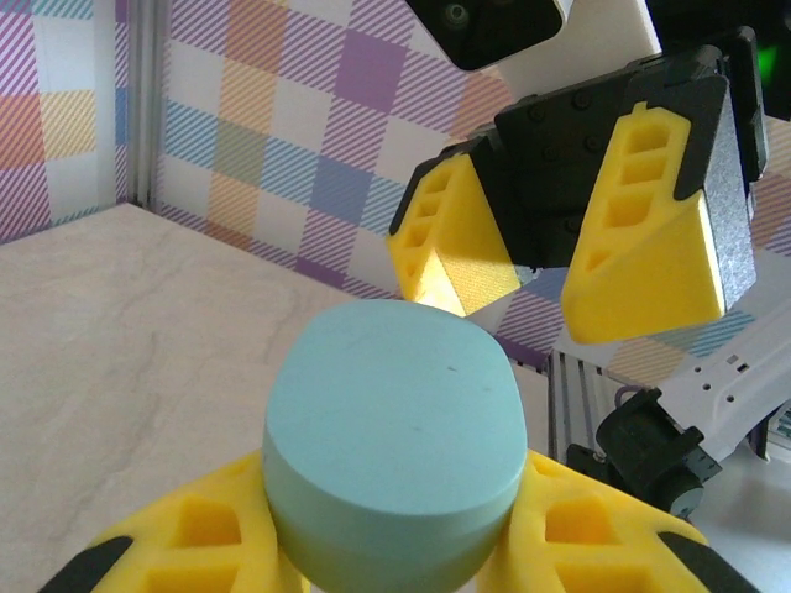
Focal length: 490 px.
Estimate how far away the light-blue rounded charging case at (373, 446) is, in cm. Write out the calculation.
True size ~ 3.6 cm
Endpoints: (263, 446), (525, 446)
Apparent size = 525 - 263 = 262 px
Depth = focal length * true size / apparent size = 490 * 3.6 / 262 = 6.7 cm
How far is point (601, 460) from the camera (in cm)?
55.0
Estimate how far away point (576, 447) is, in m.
0.559
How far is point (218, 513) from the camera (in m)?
0.068
